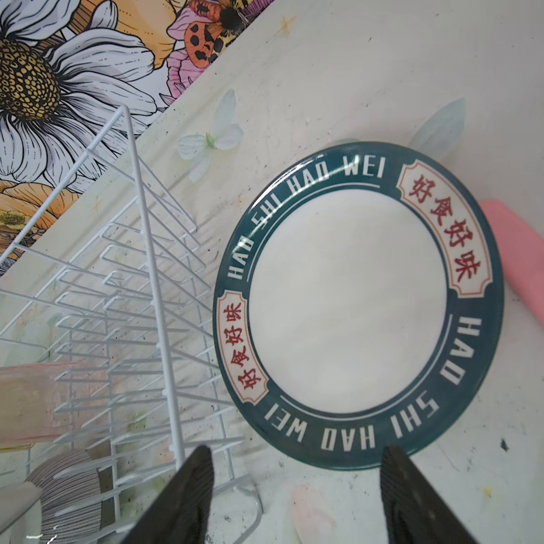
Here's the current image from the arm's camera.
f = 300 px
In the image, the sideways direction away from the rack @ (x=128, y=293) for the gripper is right.
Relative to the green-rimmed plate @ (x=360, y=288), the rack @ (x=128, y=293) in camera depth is farther.
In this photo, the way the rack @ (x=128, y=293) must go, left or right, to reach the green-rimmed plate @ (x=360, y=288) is right.
